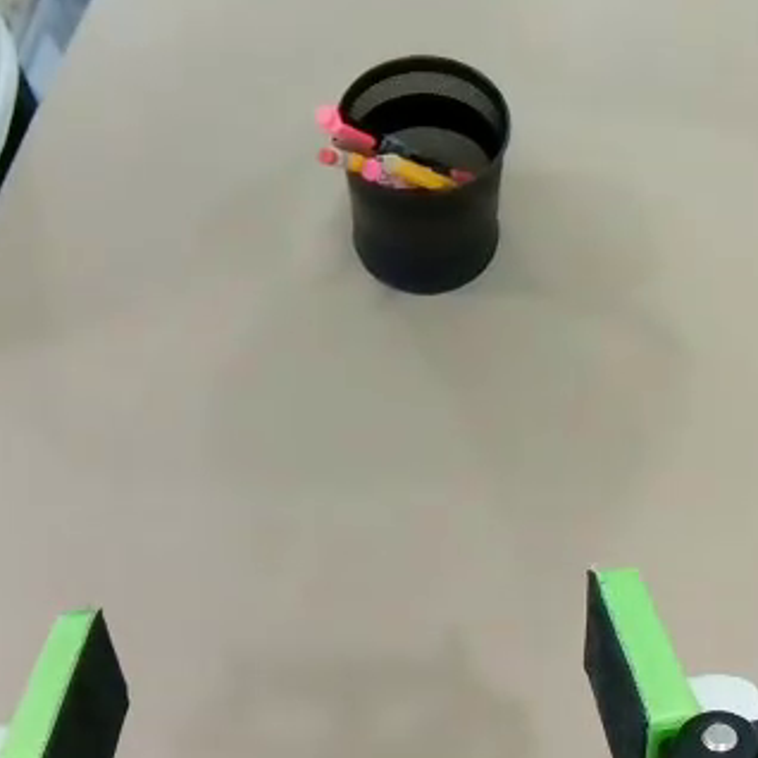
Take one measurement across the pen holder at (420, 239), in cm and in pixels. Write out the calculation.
Real size ≈ 12.4 cm
Opposite edges: (424, 58), (424, 291)
Size in pixels = 291 − 58 = 233 px
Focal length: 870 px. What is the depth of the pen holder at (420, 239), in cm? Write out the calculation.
Distance = focal length × real size / size in pixels = 870 × 12.4 / 233 = 46.3 cm
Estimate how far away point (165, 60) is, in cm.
55.9
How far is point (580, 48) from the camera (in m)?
0.525
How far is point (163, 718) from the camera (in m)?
0.401
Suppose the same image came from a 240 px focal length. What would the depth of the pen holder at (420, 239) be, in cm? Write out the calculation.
Distance = focal length × real size / size in pixels = 240 × 12.4 / 233 = 12.8 cm
